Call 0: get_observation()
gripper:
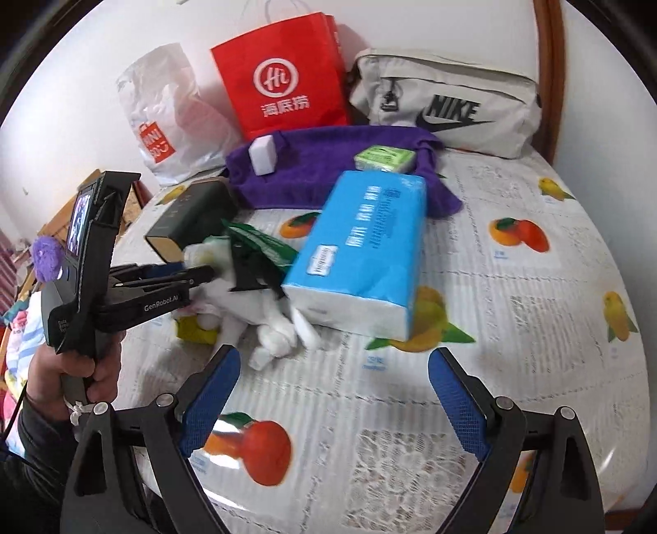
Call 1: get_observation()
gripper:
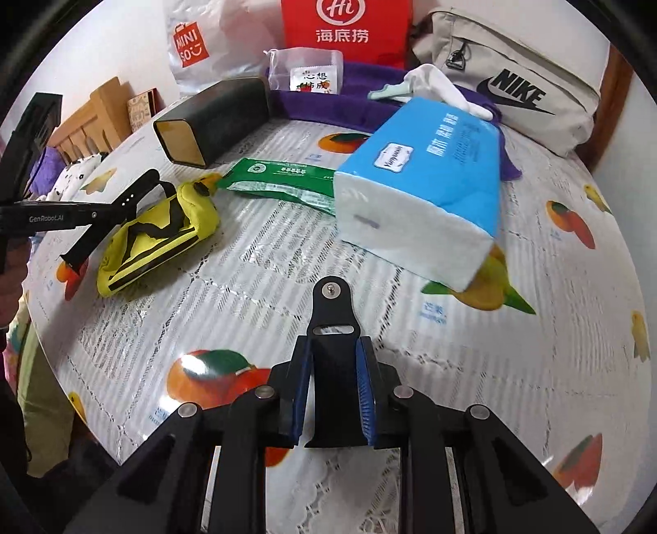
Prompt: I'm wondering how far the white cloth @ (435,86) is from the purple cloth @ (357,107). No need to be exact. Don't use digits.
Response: nine centimetres

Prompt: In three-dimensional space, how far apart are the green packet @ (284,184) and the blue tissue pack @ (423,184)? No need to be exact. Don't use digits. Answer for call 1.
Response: eleven centimetres

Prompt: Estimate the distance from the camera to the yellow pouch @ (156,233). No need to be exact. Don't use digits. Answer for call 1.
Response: fourteen centimetres

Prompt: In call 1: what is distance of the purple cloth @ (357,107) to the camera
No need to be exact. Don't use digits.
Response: twenty-two centimetres

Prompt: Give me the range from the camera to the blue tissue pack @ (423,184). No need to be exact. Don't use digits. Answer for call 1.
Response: eleven centimetres

